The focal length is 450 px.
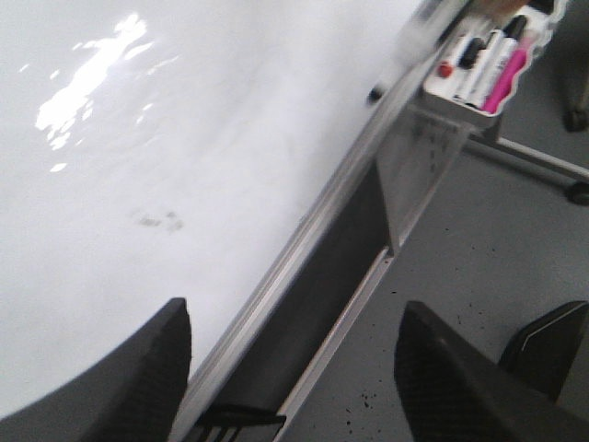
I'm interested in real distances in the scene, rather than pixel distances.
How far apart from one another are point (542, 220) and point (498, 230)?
106 mm

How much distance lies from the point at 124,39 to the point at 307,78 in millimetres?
116

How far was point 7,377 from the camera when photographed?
0.23m

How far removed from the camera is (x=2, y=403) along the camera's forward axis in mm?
232

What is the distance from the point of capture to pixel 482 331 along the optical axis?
105.6 cm

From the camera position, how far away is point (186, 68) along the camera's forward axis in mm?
261

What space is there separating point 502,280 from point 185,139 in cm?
102.7

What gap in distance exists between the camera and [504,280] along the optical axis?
3.596 ft

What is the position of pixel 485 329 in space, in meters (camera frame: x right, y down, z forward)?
(0.440, 0.292, 1.058)

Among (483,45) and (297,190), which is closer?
(297,190)

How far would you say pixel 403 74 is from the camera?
15.6 cm

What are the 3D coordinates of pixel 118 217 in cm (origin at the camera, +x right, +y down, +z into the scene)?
(-9.8, 0.8, 25.2)

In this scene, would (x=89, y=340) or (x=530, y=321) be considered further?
(x=530, y=321)

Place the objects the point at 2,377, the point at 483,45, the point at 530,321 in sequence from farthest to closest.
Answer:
1. the point at 530,321
2. the point at 483,45
3. the point at 2,377

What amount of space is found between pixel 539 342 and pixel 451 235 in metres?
0.35

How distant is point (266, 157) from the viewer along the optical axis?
294mm

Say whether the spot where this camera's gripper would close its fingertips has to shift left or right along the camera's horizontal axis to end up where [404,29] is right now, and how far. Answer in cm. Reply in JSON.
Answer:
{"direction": "right", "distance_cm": 3.7}

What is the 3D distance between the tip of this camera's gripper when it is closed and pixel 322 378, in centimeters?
105.4

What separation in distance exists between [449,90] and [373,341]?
2.485 ft

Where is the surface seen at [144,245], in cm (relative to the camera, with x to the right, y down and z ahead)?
(-8.6, 2.4, 26.0)

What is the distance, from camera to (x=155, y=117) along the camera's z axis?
0.26m

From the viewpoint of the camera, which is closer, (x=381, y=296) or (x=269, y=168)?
(x=269, y=168)

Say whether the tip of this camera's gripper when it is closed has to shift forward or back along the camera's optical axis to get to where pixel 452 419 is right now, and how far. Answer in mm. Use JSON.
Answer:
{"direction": "back", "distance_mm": 34}

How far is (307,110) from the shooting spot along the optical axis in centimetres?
30.5

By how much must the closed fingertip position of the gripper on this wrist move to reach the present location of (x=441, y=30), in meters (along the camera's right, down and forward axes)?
(0.047, -0.088, 0.030)

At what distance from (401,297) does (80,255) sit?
3.253 feet

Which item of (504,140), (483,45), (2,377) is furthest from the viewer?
(504,140)
